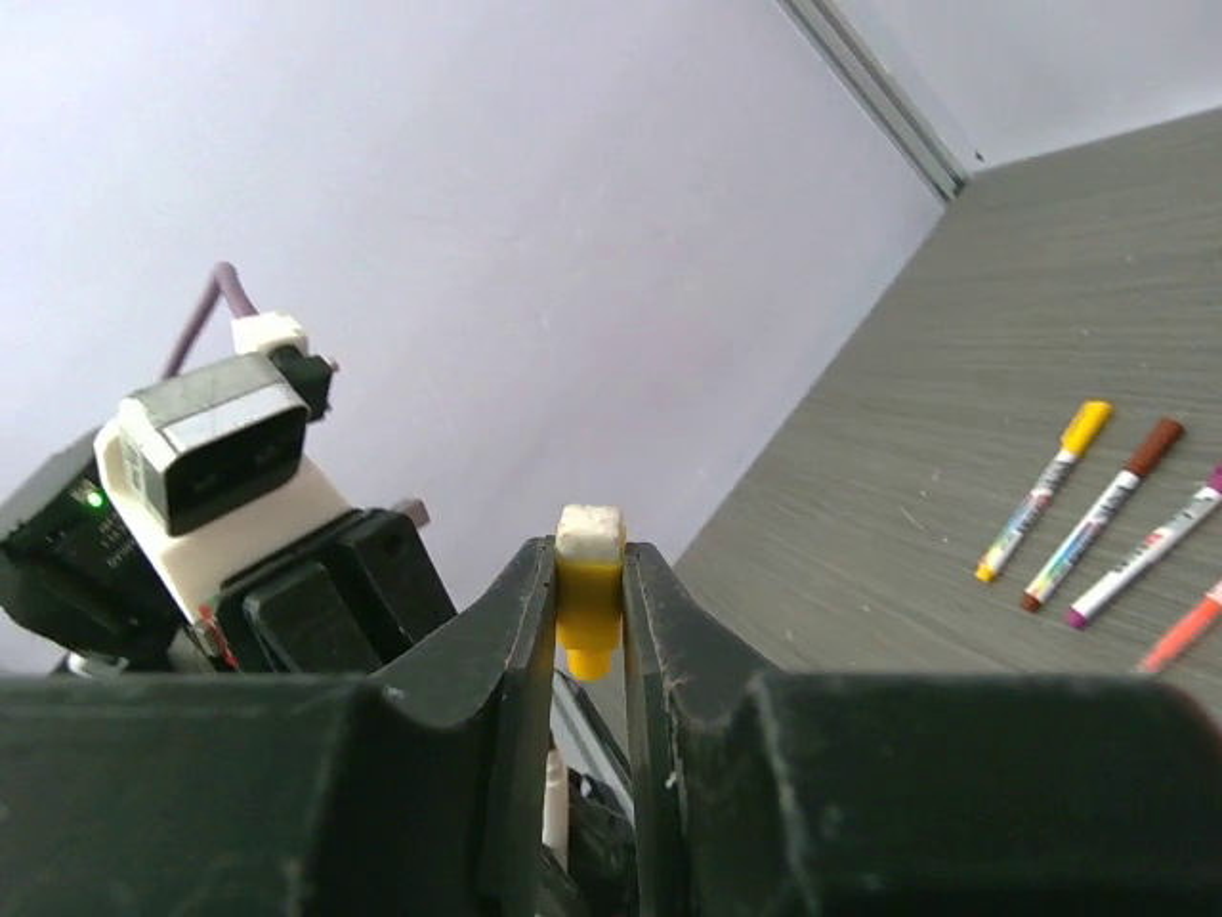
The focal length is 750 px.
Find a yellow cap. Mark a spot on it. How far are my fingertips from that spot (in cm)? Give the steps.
Where the fingertips would meet: at (589, 557), depth ≈ 14.9 cm
Yellow cap: at (1083, 428), depth ≈ 47.8 cm
Ahead = object depth − fingertip depth = 47.8 − 14.9 = 32.9 cm
Right of the fingertips ≈ 31.3 cm
Down from the fingertips ≈ -4.2 cm
Total distance = √(ahead² + right² + down²) = √(32.9² + 31.3² + (-4.2)²) = 45.6 cm
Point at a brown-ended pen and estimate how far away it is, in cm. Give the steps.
Location: (1169, 430)
Opposite edges: (1023, 608), (1175, 421)
Apparent size = √((1175 − 1023)² + (608 − 421)²) = 241 px
True size ≈ 13.9 cm
Distance = focal length × true size / apparent size = 750 × 13.9 / 241 = 43.3 cm
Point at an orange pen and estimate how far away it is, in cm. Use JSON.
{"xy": [1190, 629], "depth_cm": 35.8}
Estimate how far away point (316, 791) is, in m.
0.03
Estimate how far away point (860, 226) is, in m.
0.86
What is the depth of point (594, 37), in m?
0.74
